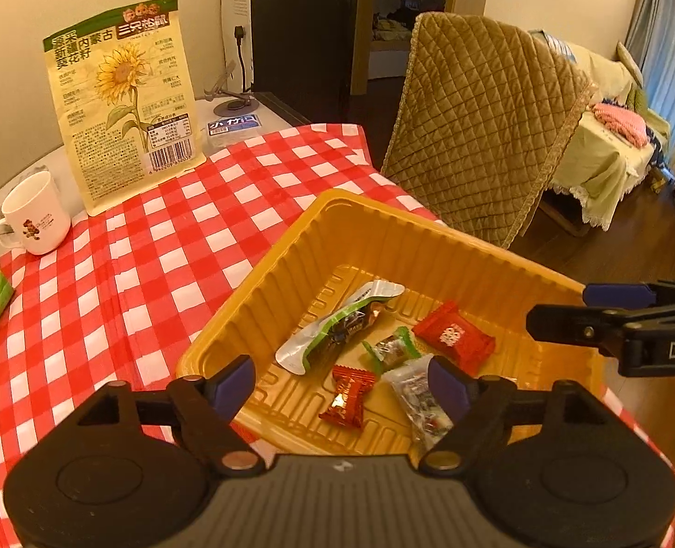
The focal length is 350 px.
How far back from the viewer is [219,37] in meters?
0.86

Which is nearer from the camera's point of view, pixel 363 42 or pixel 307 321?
pixel 307 321

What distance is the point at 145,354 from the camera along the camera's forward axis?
0.26 m

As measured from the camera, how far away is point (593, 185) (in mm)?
1322

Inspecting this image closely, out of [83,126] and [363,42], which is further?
[363,42]

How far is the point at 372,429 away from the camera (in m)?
0.24

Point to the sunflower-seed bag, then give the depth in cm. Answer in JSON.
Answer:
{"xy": [123, 98], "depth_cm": 34.2}

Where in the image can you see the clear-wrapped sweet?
(418,395)

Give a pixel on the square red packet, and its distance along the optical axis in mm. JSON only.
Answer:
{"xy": [453, 335], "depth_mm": 261}

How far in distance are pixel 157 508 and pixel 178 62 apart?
19.42 inches

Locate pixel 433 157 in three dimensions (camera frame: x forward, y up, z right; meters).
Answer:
(0.791, 0.286, 0.234)

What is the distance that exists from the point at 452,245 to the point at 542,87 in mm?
497

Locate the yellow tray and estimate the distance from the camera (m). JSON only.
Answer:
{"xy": [397, 243], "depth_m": 0.304}

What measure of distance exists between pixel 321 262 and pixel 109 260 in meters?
0.24

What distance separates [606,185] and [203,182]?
171.2 centimetres

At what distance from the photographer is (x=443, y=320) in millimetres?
277

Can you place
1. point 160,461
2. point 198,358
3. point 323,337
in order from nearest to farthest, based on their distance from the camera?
point 160,461
point 198,358
point 323,337

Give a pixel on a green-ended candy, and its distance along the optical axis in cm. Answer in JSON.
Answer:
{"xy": [391, 349], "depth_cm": 26.3}

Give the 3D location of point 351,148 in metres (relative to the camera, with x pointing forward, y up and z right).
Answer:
(0.531, 0.201, 0.023)

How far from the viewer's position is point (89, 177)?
35.6 centimetres

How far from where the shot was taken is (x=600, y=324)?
13.1 cm

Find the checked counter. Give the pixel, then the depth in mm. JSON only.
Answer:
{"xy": [132, 279], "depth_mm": 314}

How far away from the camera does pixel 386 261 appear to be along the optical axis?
31.7 centimetres
